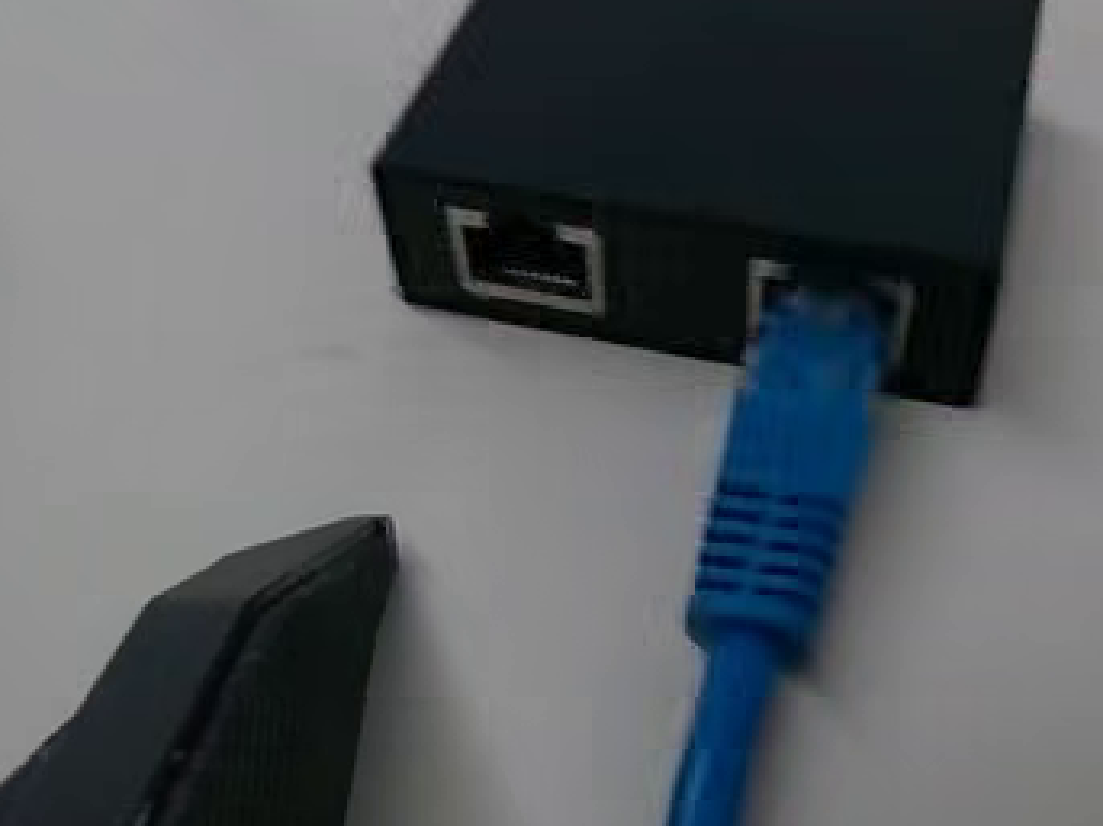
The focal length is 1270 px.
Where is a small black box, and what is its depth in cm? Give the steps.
Position in the image: (683, 152)
Edge pixels: (423, 88), (1010, 185)
Size in the image = sqrt((1010 - 423)**2 + (185 - 88)**2) = 595 px
Real size ~ 5.5 cm
Depth = focal length * real size / size in the image = 1270 * 5.5 / 595 = 11.7 cm
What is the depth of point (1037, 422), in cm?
12.1
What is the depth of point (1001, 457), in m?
0.12
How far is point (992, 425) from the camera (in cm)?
12.0
